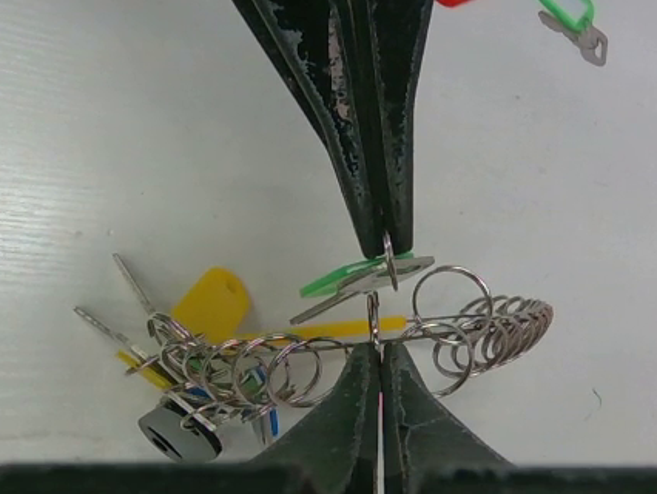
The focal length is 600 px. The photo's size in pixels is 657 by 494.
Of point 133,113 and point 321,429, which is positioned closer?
point 321,429

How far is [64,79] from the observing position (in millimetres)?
242

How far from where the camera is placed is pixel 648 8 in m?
0.391

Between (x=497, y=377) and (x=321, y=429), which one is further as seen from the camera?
(x=497, y=377)

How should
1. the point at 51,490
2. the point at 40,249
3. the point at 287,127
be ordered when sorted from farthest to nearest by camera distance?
the point at 287,127, the point at 40,249, the point at 51,490

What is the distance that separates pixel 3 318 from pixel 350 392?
15.7cm

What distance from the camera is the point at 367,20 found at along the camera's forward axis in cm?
10.5

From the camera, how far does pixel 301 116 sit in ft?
0.900

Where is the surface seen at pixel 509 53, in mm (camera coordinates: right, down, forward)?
(101, -107, 332)

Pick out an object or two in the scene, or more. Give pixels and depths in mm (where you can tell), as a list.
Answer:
- green-tagged key [336,277]
- yellow tag [208,300]: 222 mm
- keyring [506,323]

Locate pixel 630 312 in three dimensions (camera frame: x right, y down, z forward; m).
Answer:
(0.168, 0.036, 0.317)

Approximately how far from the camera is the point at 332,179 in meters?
0.271

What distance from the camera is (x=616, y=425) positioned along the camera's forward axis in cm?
29.4

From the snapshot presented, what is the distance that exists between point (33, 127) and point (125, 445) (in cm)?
12.0

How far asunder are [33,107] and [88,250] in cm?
5.7

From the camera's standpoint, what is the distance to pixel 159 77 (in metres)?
0.256

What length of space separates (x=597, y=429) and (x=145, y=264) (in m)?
0.229

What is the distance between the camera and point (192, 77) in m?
0.261
